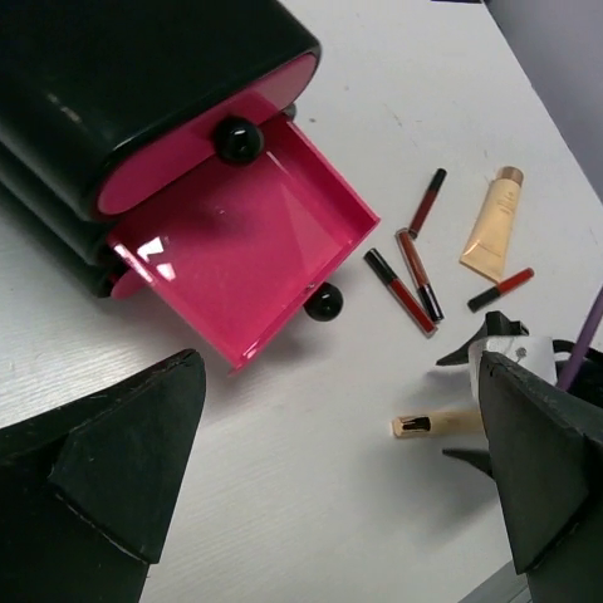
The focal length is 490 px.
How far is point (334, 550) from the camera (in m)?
0.387
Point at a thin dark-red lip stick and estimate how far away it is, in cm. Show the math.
Pixel: (373, 258)
Edges: (367, 251), (433, 334)
Apparent span = sqrt((433 - 367)^2 + (334 - 251)^2) = 106 px
True span: about 10.4 cm
Depth = focal length * true span / apparent span = 490 * 10.4 / 106 = 48.1 cm
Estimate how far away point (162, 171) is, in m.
0.283
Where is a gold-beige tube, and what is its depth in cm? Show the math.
Pixel: (483, 256)
Edges: (477, 219), (512, 226)
Apparent span = sqrt((512 - 477)^2 + (226 - 219)^2) = 36 px
True span: about 4.0 cm
Depth = focal length * true span / apparent span = 490 * 4.0 / 36 = 54.4 cm
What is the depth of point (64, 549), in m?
0.079
